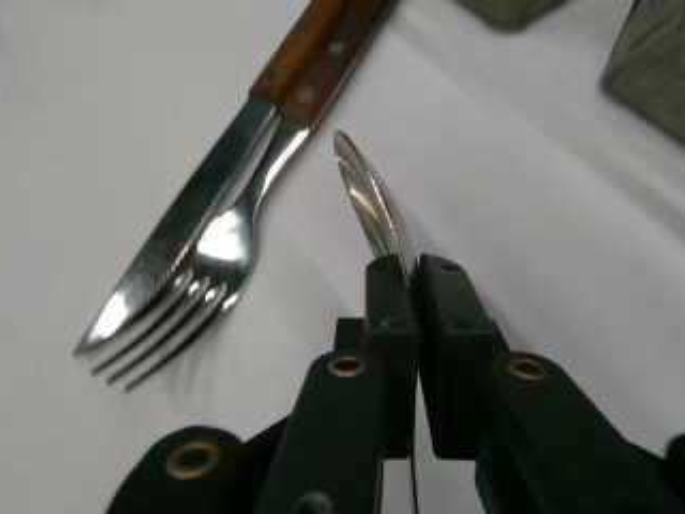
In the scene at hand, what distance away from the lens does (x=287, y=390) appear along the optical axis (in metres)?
0.13

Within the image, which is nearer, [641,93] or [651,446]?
[651,446]

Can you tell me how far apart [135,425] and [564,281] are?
0.13 meters

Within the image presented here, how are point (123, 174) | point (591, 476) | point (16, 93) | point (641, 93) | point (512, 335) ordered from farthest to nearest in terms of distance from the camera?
point (16, 93), point (123, 174), point (641, 93), point (512, 335), point (591, 476)

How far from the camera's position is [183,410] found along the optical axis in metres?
0.13

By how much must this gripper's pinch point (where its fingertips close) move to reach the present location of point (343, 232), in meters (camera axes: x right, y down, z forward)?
(-0.013, -0.015, 0.041)

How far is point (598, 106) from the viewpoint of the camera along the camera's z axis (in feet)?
0.54

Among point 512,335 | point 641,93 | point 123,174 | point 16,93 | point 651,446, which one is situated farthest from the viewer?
point 16,93

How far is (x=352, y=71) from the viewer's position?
0.19m

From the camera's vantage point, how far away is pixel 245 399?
131 millimetres

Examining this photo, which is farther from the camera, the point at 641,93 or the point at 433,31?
the point at 433,31

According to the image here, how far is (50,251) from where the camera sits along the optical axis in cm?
16.3

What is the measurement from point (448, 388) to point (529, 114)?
5.12 inches

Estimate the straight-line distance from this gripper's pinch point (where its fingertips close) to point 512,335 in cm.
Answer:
4.2

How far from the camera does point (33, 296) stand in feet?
0.51

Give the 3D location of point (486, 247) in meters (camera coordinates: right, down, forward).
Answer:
(0.045, -0.003, 0.144)

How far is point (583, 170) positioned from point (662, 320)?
55 mm

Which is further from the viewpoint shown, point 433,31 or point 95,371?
point 433,31

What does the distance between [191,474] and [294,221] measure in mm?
110

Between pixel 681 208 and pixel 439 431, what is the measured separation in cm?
12.2

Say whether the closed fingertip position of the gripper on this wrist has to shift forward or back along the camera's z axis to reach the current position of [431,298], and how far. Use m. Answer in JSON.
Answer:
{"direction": "back", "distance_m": 0.027}

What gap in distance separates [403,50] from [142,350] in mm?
150

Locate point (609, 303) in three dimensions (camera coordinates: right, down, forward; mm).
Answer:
(77, 13, 131)

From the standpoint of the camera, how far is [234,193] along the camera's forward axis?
16.3 cm

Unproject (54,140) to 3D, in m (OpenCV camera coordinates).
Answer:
(-0.114, -0.046, 0.189)

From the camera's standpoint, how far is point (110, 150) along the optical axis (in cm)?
18.2

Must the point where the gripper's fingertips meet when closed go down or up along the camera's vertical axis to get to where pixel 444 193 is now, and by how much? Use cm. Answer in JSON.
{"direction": "up", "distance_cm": 2.8}
